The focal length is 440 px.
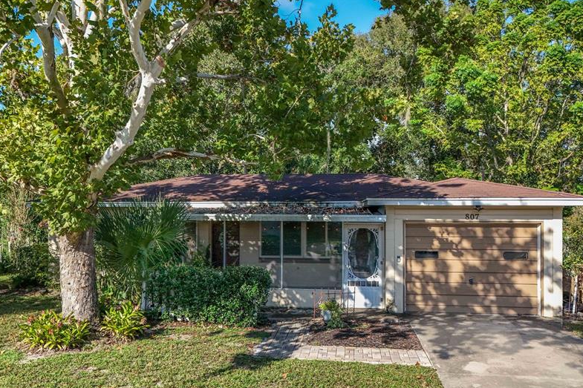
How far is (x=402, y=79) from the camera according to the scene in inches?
479

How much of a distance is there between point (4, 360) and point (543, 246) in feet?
37.5

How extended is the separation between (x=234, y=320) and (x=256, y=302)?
0.60 meters

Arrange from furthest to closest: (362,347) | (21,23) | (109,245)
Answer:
(109,245), (362,347), (21,23)

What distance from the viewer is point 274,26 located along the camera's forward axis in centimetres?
875

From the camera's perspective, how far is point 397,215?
10.9 m

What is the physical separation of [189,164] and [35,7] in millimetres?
19170

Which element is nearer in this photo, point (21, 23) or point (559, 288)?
point (21, 23)

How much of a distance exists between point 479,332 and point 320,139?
511 cm

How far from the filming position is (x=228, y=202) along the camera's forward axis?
472 inches

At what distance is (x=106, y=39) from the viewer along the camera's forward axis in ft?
27.1

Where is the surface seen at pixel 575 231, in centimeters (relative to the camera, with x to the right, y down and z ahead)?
(915, 124, 1438)

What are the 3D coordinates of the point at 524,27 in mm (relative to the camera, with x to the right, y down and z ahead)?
(10301, -7369, 19991)

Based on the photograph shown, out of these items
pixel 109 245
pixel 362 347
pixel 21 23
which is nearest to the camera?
pixel 21 23

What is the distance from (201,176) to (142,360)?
33.6 feet

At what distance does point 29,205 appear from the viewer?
13484 millimetres

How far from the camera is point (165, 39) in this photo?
8639 mm

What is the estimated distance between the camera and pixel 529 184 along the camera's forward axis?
19154 millimetres

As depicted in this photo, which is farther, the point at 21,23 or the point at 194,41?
the point at 194,41

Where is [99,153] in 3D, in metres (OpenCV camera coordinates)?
(-3.41, -0.71, 7.72)

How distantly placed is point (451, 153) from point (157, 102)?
18.4 m

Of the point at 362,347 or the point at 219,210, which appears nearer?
the point at 362,347

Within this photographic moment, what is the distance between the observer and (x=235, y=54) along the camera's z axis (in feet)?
34.4
